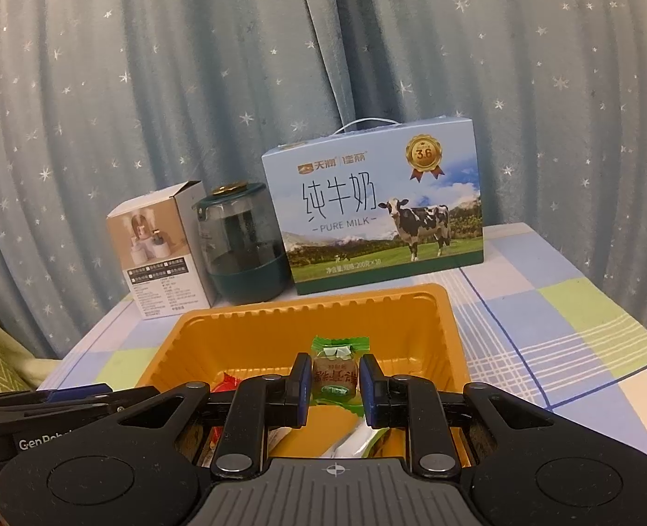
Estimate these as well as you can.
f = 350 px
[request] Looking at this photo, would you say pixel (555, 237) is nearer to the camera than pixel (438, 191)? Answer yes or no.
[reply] No.
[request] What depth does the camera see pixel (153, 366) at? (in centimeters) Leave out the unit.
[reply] 28.7
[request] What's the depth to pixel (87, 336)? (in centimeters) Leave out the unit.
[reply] 51.1
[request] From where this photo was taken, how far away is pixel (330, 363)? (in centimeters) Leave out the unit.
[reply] 13.6
